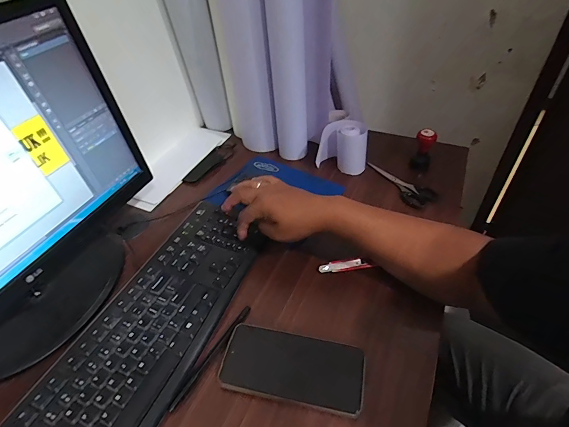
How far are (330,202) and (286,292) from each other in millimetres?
142

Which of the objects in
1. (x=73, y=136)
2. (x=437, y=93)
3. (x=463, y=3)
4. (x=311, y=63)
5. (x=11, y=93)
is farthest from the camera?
(x=437, y=93)

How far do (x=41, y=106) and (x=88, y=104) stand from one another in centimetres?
6.2

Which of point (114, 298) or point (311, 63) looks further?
point (311, 63)

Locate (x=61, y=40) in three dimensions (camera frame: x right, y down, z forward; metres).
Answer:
(-0.262, -0.204, 0.402)

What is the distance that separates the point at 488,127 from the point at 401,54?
371mm

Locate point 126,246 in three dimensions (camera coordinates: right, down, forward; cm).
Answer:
(-26.1, 5.4, 56.1)

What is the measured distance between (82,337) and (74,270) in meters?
0.12

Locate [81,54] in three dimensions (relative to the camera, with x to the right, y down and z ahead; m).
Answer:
(-0.255, -0.200, 0.428)

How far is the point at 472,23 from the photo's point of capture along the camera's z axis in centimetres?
77.0

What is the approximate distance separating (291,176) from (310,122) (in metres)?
0.12

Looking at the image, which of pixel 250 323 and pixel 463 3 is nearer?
pixel 250 323

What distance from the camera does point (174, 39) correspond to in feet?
2.24

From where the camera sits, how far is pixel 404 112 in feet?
3.68

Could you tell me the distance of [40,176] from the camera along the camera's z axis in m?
0.41

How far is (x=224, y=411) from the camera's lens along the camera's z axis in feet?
1.24

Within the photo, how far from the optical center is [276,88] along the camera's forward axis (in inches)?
24.95

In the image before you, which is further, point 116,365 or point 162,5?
point 162,5

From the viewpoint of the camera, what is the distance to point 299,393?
372 mm

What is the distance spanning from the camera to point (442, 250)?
0.41 metres

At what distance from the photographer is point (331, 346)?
1.325 ft

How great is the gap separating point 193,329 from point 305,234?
190 mm

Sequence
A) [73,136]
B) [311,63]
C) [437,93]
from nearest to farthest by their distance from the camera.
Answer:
[73,136], [311,63], [437,93]
